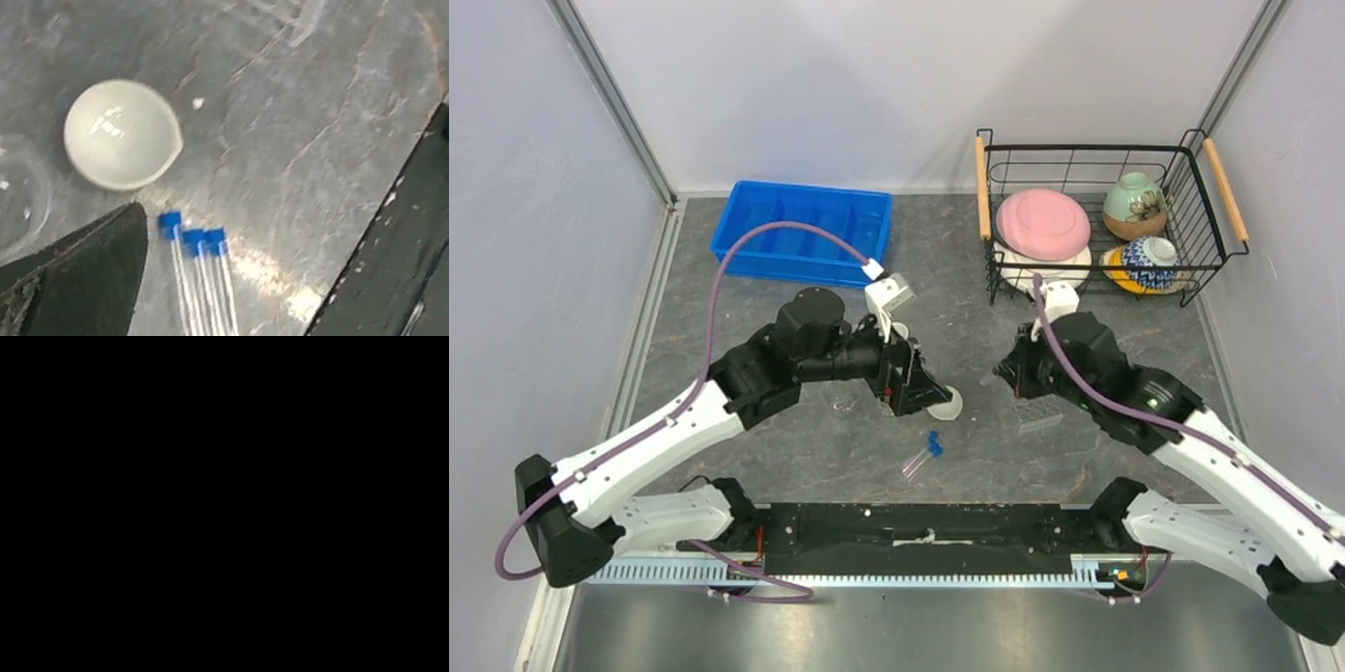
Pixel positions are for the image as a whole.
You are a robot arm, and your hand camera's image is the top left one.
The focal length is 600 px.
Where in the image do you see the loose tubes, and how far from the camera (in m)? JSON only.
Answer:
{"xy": [201, 283], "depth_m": 0.385}

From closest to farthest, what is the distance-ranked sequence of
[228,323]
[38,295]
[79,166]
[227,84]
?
[38,295]
[79,166]
[228,323]
[227,84]

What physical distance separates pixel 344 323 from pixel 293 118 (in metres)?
0.148

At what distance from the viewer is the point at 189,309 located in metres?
0.381

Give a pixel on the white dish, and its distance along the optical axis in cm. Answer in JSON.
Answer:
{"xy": [121, 134], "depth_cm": 37.3}

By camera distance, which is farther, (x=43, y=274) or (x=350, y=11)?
(x=350, y=11)

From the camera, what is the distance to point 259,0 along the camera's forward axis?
0.430m

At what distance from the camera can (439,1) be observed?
1.576 feet

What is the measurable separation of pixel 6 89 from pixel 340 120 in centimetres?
22.1

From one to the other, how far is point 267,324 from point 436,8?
292mm

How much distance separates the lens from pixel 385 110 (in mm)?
447

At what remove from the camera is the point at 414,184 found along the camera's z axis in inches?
17.42

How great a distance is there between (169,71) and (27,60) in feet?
0.278

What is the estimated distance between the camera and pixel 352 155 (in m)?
0.433

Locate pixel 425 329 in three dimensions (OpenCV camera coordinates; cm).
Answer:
(14.7, 11.9, 42.4)

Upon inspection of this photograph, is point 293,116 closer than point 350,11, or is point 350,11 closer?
point 293,116

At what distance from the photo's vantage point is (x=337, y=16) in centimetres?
44.8

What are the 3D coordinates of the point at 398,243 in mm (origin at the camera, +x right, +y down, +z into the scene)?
(128, 57, 430)

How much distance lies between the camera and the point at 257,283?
39.7 cm
